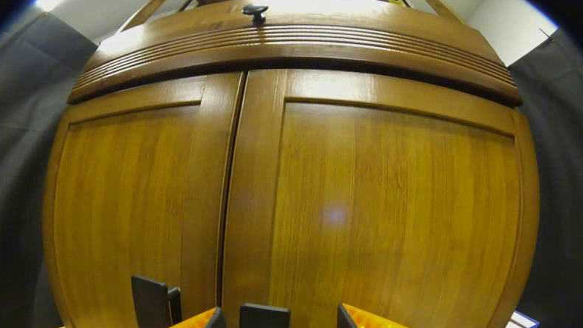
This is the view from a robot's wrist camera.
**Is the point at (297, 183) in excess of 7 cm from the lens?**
yes

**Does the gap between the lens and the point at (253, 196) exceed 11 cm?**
yes

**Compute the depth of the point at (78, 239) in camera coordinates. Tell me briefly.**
Close to 16.8 cm.

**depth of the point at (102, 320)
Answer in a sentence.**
The camera is 14.4 cm from the point at (102, 320).

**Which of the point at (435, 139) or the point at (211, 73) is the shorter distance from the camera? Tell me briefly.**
Closer: the point at (435, 139)

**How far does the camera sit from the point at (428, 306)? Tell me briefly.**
Approximately 12.8 cm.

